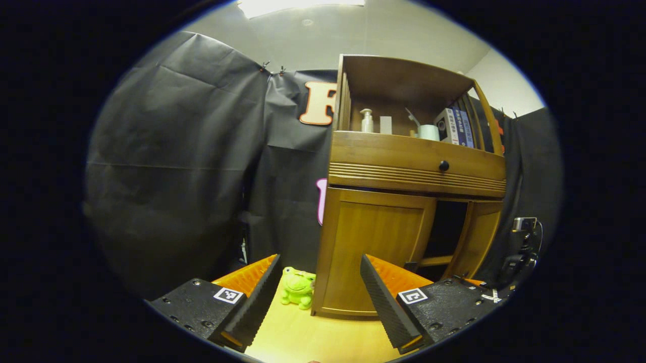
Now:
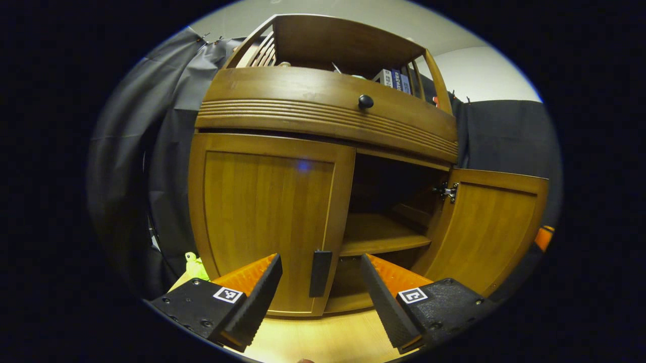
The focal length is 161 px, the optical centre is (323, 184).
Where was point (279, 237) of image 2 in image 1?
[384, 256]
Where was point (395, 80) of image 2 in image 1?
[457, 119]
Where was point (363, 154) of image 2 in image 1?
[441, 200]
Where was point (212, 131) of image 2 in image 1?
[343, 187]
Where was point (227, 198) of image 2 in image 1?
[353, 232]
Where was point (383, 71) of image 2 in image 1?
[446, 110]
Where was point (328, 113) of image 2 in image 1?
[421, 176]
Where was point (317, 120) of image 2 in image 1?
[415, 182]
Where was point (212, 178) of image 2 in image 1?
[343, 218]
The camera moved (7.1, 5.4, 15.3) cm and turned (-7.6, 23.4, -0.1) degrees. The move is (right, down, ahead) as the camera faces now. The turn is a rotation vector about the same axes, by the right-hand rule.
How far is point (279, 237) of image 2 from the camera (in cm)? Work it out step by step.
Same point in image 1: (384, 256)
Lens distortion: too large to triangulate
Depth by eye ≈ 25.6 cm
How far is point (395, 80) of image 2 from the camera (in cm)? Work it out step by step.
Same point in image 1: (457, 119)
Lens distortion: too large to triangulate
Depth by eye ≈ 45.0 cm
